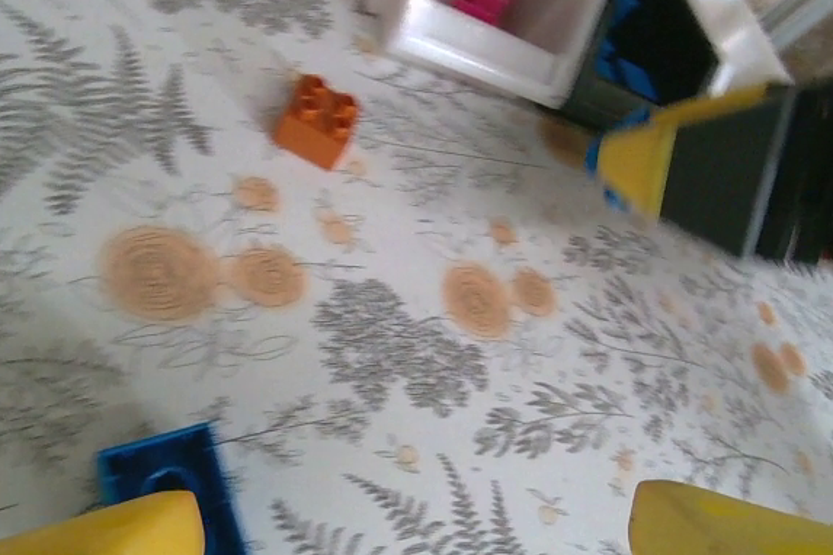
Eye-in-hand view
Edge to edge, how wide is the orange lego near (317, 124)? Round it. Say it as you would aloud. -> One inch
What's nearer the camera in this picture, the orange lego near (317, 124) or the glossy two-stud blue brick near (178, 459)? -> The glossy two-stud blue brick
